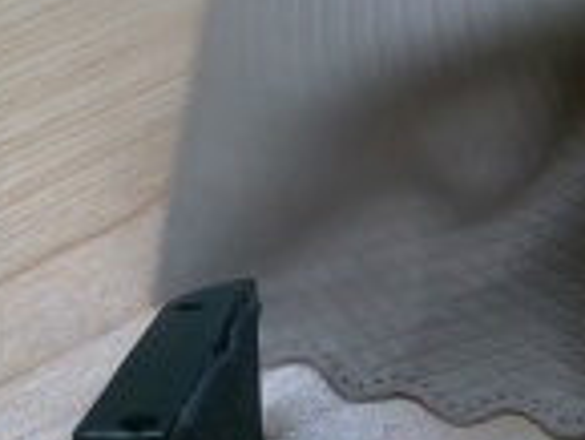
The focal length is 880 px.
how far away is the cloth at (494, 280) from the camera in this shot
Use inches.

around 4.0 in

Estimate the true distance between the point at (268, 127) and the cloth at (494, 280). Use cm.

around 3.6 cm

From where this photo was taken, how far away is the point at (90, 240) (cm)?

around 12.9 cm

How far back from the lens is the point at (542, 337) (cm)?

around 9.7 cm

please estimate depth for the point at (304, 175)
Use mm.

around 111 mm

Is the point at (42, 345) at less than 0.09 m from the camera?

no

